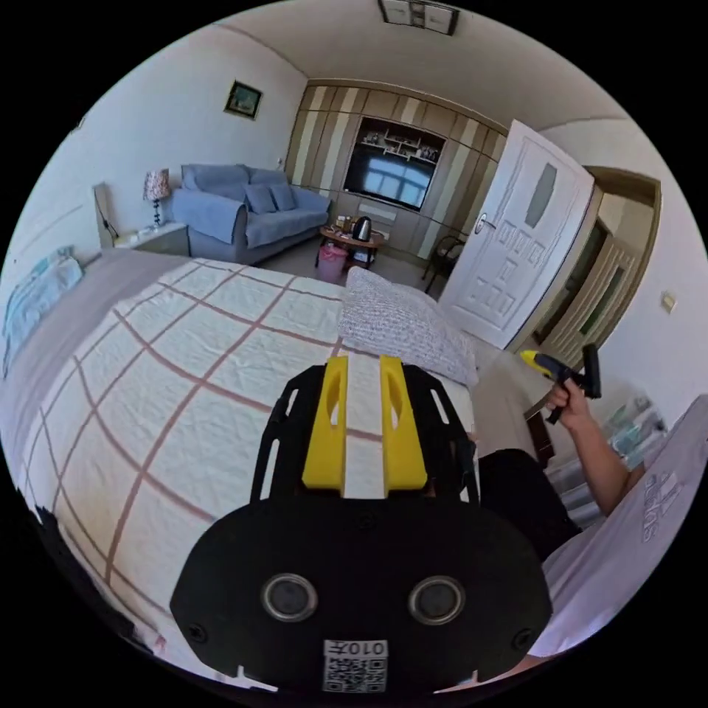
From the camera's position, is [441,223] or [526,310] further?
[441,223]

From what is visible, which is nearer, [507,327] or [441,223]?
[507,327]

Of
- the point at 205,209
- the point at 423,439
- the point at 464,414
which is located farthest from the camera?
the point at 205,209

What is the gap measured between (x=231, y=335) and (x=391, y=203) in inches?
138.16

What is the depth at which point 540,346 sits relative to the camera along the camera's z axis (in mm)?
2611

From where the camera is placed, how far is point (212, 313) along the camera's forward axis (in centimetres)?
44.7

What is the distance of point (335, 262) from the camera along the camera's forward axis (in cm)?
181.3

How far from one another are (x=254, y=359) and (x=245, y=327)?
4.32 inches

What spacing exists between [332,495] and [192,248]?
7.234 feet

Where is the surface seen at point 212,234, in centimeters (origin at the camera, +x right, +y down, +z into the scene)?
(-116.2, -103.3, 124.9)

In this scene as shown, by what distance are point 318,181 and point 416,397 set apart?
404.4 centimetres

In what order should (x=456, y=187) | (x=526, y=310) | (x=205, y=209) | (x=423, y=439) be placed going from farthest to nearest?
1. (x=456, y=187)
2. (x=526, y=310)
3. (x=205, y=209)
4. (x=423, y=439)

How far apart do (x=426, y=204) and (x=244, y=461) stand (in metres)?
3.833

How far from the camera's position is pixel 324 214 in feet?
8.834

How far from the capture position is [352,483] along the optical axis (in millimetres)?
266

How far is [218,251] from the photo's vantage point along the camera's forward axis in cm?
135.1

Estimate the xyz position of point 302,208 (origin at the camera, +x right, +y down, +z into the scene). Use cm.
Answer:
(-82.4, -234.9, 260.6)

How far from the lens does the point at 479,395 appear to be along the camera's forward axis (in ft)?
4.637

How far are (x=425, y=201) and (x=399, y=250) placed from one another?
3.142 ft

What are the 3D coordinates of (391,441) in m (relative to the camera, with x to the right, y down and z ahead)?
(0.014, 0.031, 0.075)

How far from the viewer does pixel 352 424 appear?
330mm

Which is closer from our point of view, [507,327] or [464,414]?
[464,414]

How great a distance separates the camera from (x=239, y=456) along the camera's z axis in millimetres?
256
